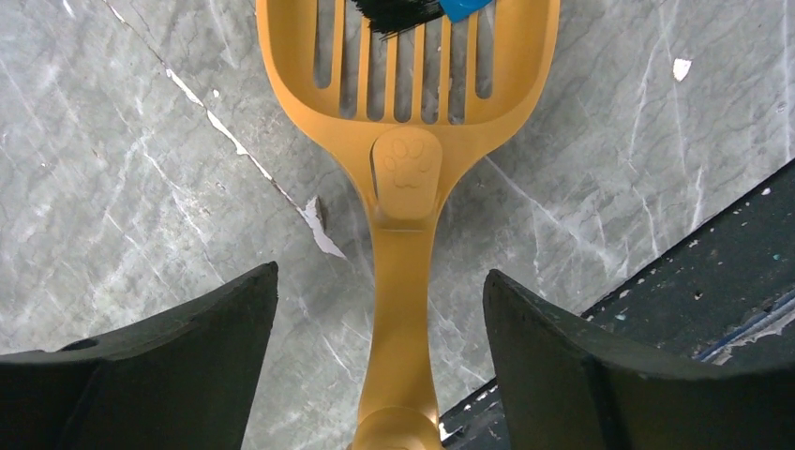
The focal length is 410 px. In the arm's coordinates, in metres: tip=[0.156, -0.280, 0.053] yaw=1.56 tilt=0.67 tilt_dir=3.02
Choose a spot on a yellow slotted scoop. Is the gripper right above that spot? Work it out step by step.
Yellow slotted scoop: pixel (407, 158)
Where the gripper would land: (379, 274)
Gap right in the image ≈ 0.007 m
Gap up in the image ≈ 0.044 m
Image right, in the arm's axes = (cos(yaw), sin(yaw)) = (cos(1.56), sin(1.56)) = (0.011, 1.000)
Image up, in the arm's axes = (-sin(yaw), cos(yaw)) = (-1.000, 0.011)
Move = gap right × image right + gap up × image up = 0.007 × (0.011, 1.000) + 0.044 × (-1.000, 0.011) = (-0.044, 0.007) m
Goal = tip + move = (0.156, -0.280) + (-0.044, 0.007) = (0.112, -0.273) m
Length of the move = √((-0.044)² + 0.007²) = 0.045 m
Lined up (within 0.02 m)? 0.045 ≥ 0.02, so no
